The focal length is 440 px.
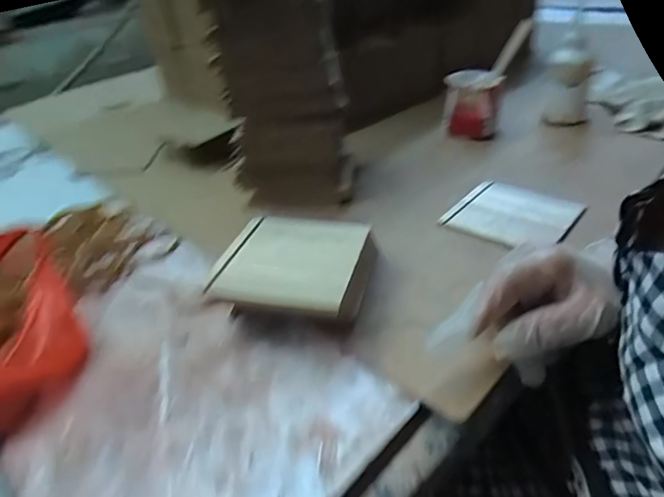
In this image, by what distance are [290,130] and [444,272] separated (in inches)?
8.37

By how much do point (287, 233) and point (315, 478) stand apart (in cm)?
19.0

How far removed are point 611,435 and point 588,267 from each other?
13.6 cm

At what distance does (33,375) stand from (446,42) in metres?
0.82

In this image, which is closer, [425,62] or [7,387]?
[7,387]

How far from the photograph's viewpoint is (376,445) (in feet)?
0.86

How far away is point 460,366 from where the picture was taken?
293mm

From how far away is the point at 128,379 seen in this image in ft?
1.02

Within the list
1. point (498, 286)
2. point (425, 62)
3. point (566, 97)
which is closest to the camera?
point (498, 286)

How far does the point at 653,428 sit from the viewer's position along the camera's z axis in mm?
213

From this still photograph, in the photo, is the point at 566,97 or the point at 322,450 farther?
the point at 566,97

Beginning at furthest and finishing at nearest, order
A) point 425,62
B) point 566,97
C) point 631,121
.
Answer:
point 425,62, point 566,97, point 631,121

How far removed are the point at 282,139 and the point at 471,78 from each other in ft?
1.02

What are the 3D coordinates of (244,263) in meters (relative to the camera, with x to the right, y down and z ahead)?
(-0.067, 0.012, 0.338)

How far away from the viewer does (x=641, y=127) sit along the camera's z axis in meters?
0.57

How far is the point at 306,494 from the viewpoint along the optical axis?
0.24 m

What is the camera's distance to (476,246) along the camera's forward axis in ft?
1.35

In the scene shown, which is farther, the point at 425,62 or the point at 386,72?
the point at 425,62

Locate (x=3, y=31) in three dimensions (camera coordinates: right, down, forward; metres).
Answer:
(-0.767, -0.508, 1.037)

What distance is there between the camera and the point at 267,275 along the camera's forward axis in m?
0.33

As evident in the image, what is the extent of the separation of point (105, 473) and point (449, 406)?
0.21m

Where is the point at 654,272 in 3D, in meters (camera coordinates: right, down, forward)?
(0.156, 0.011, 0.214)

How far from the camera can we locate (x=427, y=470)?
26.1 centimetres
